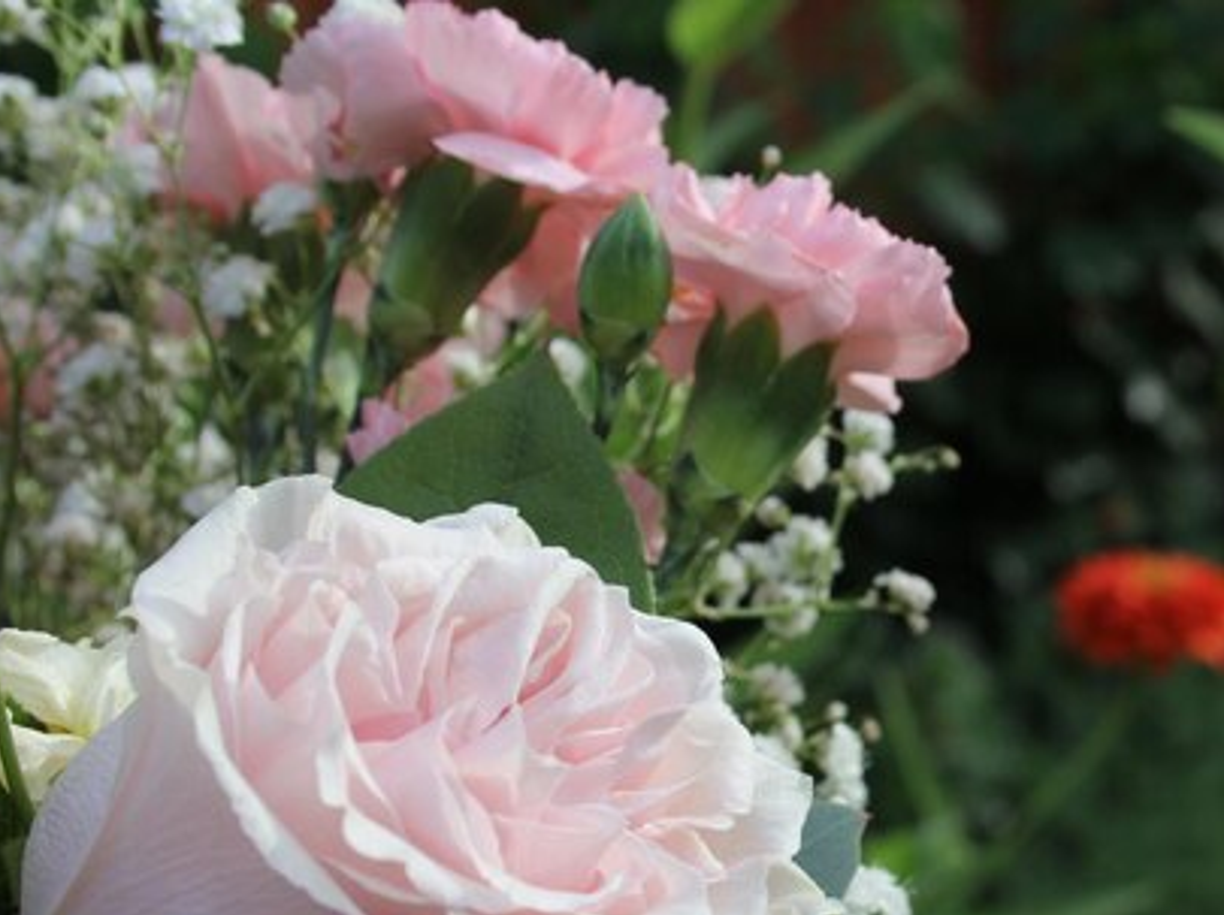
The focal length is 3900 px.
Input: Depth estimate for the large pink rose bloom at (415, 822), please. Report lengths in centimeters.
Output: 44.2 centimeters
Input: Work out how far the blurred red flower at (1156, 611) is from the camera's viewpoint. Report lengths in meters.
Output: 1.131 meters
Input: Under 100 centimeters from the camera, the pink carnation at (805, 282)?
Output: yes
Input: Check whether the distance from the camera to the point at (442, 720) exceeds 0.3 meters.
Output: yes
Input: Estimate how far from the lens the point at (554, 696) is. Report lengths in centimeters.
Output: 45.5 centimeters
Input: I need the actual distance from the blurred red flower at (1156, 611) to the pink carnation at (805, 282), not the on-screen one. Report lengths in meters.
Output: 0.628 meters
